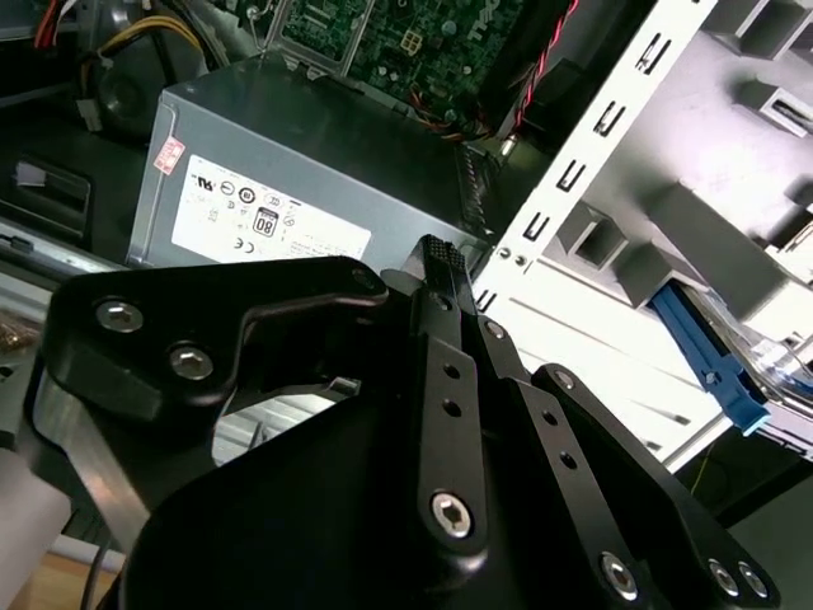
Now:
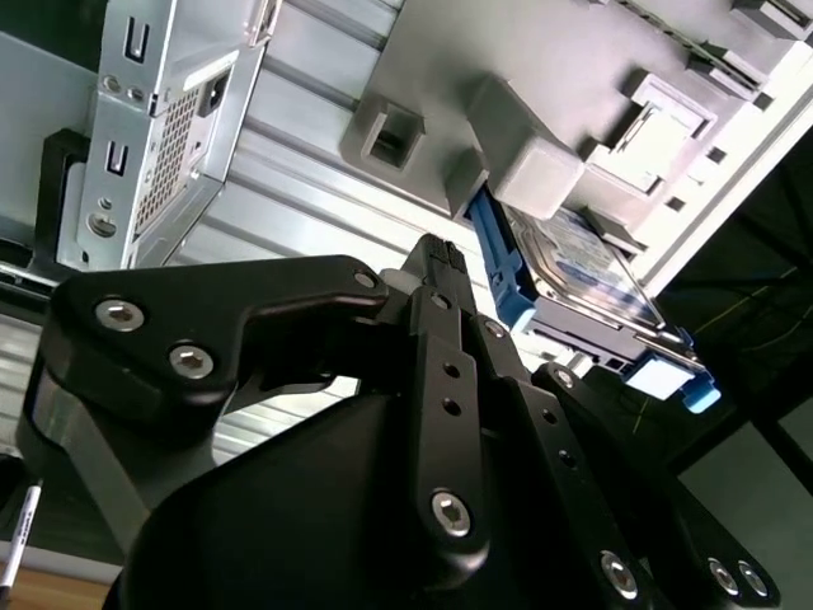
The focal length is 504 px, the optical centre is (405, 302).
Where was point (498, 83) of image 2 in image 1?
[687, 193]
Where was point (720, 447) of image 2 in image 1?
[789, 495]
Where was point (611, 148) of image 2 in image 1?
[779, 247]
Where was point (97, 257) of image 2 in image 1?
hidden
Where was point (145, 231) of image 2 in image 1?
hidden
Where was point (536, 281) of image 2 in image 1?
[760, 386]
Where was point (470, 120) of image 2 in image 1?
[654, 221]
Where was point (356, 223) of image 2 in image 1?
[531, 300]
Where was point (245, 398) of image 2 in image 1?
on the gripper
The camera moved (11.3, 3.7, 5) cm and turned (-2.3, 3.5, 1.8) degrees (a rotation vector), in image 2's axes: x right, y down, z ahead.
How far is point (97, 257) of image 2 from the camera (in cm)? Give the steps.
In image 1: hidden, so can't triangulate
Depth by eye ≈ 18.0 cm
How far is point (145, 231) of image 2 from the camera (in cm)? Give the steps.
In image 1: hidden, so can't triangulate
Depth by eye ≈ 24.9 cm
